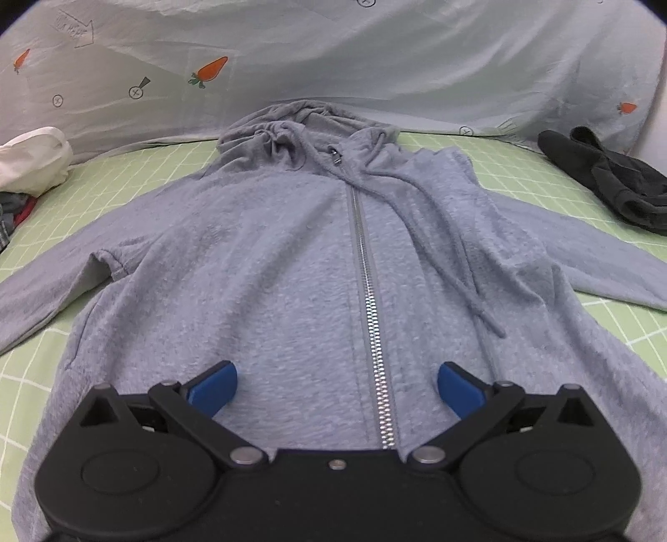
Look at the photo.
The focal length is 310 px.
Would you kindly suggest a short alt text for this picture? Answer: Grey zip-up hoodie laid out before a robot gripper
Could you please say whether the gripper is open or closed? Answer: The gripper is open, with its two blue-tipped fingers wide apart.
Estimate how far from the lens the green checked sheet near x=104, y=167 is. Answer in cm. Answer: Roughly 37.1 cm.
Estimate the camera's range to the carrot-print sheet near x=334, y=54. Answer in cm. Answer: Roughly 36.7 cm.
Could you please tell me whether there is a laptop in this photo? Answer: No, there is no laptop in view.
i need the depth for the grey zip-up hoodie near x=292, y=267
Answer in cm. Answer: Roughly 20.0 cm.
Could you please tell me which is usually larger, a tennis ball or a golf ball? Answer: A tennis ball is larger than a golf ball.
